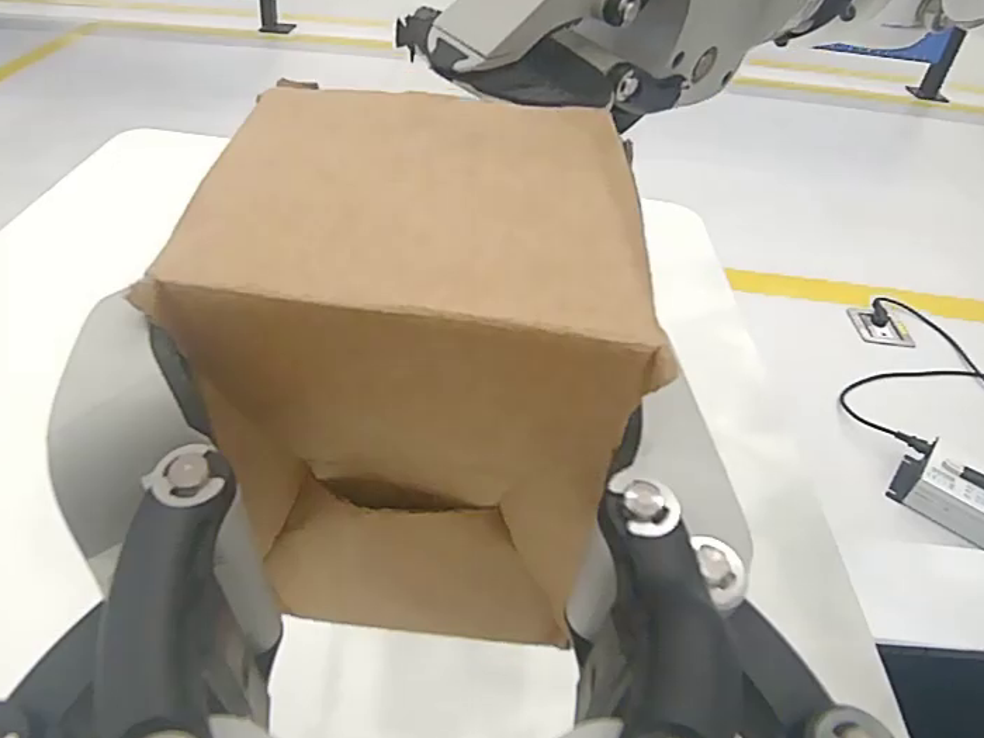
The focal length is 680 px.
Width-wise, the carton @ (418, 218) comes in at 0.08 metres.
